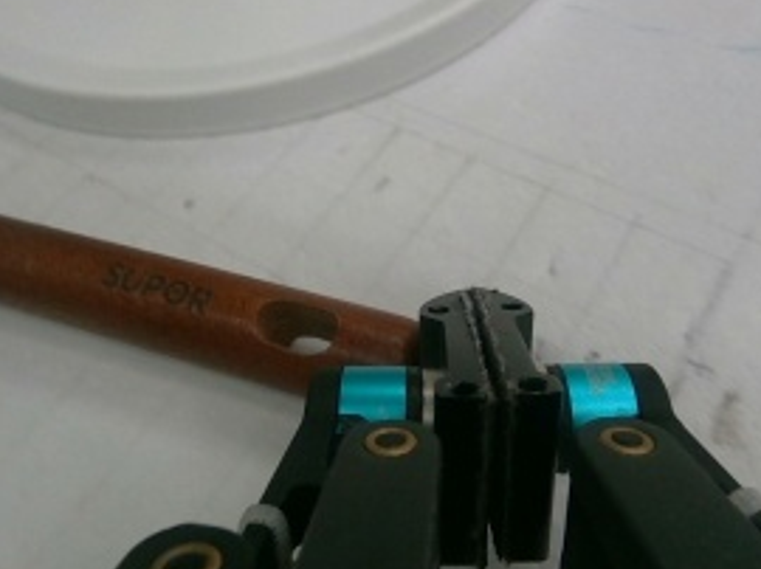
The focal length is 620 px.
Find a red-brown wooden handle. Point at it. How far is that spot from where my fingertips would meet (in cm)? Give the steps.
Where the fingertips would meet: at (453, 356), depth ≈ 11.2 cm
Red-brown wooden handle: at (91, 285), depth ≈ 11.3 cm
Forward = object depth − fingertip depth = 11.3 − 11.2 = 0.1 cm
Right of the fingertips ≈ -6.7 cm
Down from the fingertips ≈ -1.3 cm
Distance = √(forward² + right² + down²) = √(0.1² + (-6.7)² + (-1.3)²) = 6.8 cm
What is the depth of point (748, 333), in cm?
11.4
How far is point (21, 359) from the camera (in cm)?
12.4
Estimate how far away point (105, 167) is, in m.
0.15
